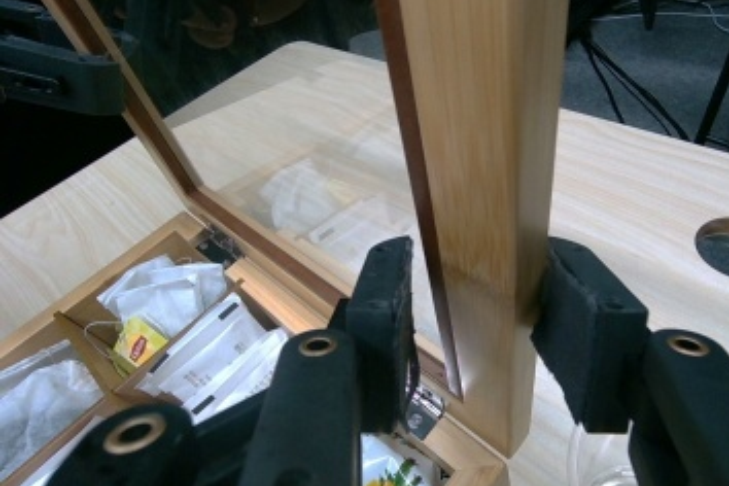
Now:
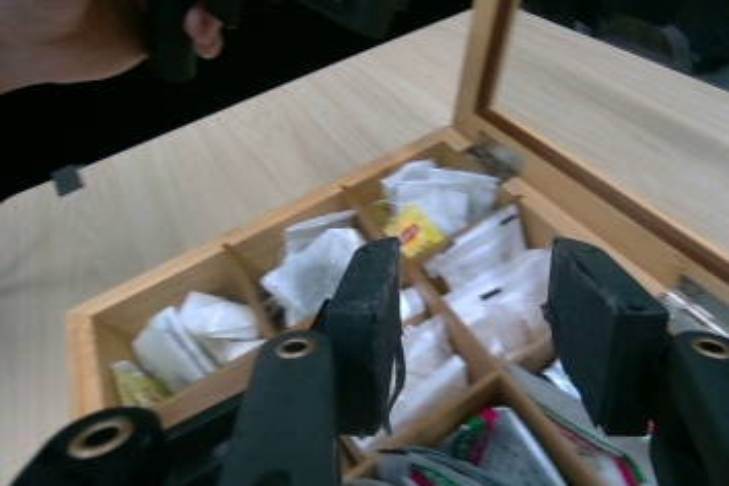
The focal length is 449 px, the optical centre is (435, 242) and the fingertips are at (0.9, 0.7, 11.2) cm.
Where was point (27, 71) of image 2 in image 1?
out of view
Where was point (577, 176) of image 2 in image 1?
[274, 255]
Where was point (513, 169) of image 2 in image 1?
[239, 250]
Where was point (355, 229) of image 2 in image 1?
[73, 360]
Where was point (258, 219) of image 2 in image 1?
out of view
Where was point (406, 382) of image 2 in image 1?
out of view
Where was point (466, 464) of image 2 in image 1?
out of view
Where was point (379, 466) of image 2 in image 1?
out of view
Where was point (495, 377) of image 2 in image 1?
out of view
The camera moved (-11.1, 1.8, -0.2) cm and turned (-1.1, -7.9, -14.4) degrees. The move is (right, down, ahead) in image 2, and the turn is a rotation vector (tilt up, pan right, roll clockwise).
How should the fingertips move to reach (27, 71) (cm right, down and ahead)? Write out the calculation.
Same point in image 1: out of view, so can't triangulate
Depth by eye ≈ 21.6 cm
Right of the camera ≈ -19.8 cm
Down from the camera ≈ -8.3 cm
Offset = (right, down, depth) - fingertips = (-19.8, -8.3, 21.6) - (0.9, 0.7, 11.2) = (-20.7, -9.0, 10.4) cm
Between the fingers? no
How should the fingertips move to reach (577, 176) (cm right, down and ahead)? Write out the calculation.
Same point in image 1: (274, 255)
Lens distortion: small
Corrected for the turn = (274, 255) rotated by (1.1, 7.9, 14.4) degrees = (343, 215)
Disparity in x = 343 - 577 = -234 px
Pixels from centre = 343 - 435 = -92 px
Depth = (focal length * move right - pixels from centre * move ahead) / disparity = (449 * (-11.1) - (-92) * (-0.2)) / (-234) = (-4983.9 - 18.4) / (-234) = -5002.3 / (-234) = 21.4 cm
Right of the camera = (x - centre x) * depth / focal length = (577 - 435) * 21.4 / 449 = 6.8 cm
Down from the camera = (y - centre y) * depth / focal length = (176 - 242) * 21.4 / 449 = -3.1 cm
Offset = (right, down, depth) - fingertips = (6.8, -3.1, 21.4) - (0.9, 0.7, 11.2) = (5.9, -3.8, 10.2) cm
Between the fingers? no
